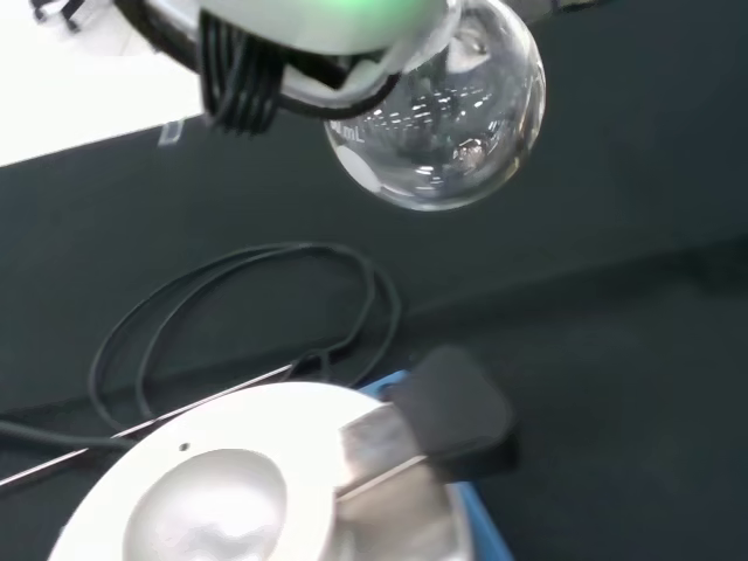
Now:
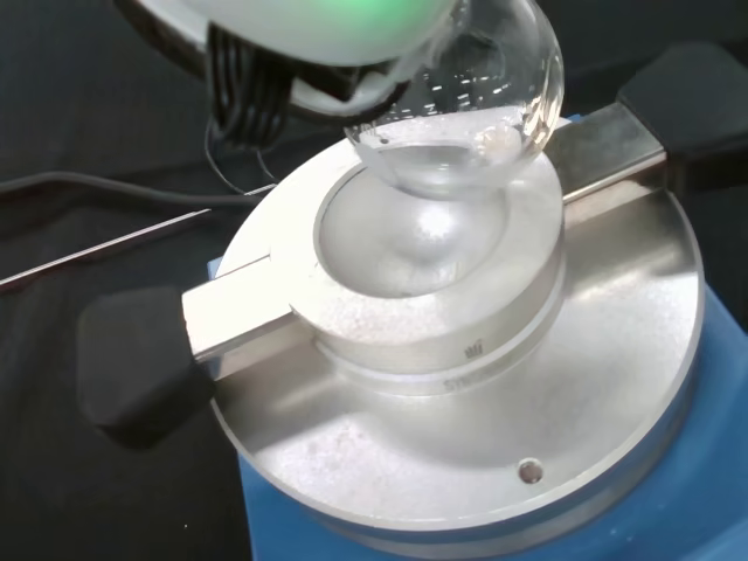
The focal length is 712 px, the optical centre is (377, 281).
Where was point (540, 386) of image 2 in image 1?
out of view
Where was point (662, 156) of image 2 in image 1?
[419, 457]
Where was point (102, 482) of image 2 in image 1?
out of view
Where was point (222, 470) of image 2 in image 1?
out of view
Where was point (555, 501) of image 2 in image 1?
out of view
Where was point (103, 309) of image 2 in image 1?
out of view
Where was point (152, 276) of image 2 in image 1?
[24, 522]
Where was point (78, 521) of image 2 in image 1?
out of view
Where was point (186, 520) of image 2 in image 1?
out of view
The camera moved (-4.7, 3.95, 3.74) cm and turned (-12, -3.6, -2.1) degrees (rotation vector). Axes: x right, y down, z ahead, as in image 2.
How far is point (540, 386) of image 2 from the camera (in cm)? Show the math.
Same point in image 1: out of view, so can't triangulate
Depth by eye ~ 17.7 cm
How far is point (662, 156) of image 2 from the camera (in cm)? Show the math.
Same point in image 1: (419, 457)
Lens distortion: small
With the camera's turn undone = (419, 457) rotated by (12, 3.6, 2.1) degrees = (459, 307)
Shift in x = 459 - 662 = -203 px
Pixels from centre = 459 - 377 = 82 px
Depth = (focal length * move right - pixels from centre * move ahead) / shift = (712 * (-4.7) - 82 * 3.74) / (-203) = (-3346.4 - 306.68) / (-203) = -3653.08 / (-203) = 18.0 cm
